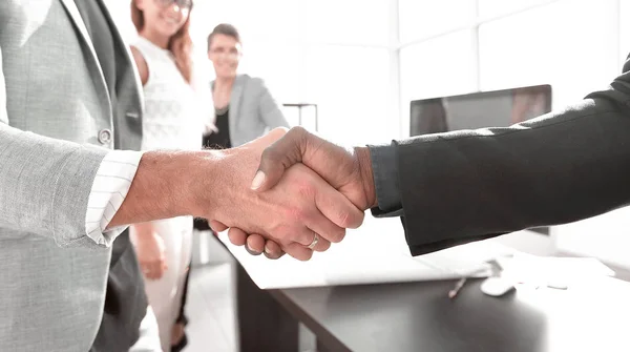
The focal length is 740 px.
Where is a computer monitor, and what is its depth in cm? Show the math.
Location: (480, 111)
Edges: (410, 117), (550, 106)
Apparent size = √((550 - 410)² + (117 - 106)²) = 140 px
Actual size ≈ 48.0 cm
Depth = focal length × actual size / apparent size = 740 × 48.0 / 140 = 253.7 cm
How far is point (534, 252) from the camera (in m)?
2.370
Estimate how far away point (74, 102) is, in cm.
183.0
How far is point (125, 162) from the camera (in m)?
1.636
